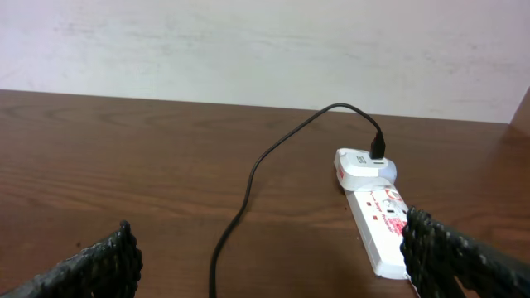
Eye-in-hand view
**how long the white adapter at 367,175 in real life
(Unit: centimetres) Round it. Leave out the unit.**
15

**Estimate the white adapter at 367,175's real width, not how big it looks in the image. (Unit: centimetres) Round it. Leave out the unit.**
6

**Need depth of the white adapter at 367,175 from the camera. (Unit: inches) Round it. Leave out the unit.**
13

